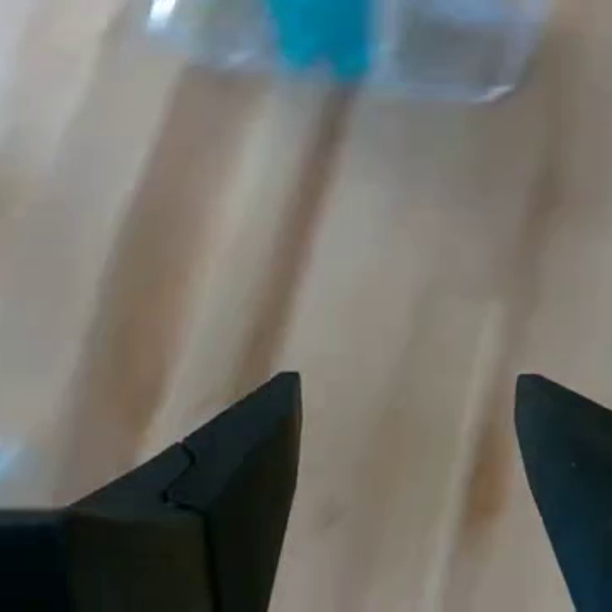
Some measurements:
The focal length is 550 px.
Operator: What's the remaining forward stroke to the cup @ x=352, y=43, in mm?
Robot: 170 mm
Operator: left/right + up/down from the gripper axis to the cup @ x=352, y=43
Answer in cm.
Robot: Left 1.2 cm, up 8.4 cm
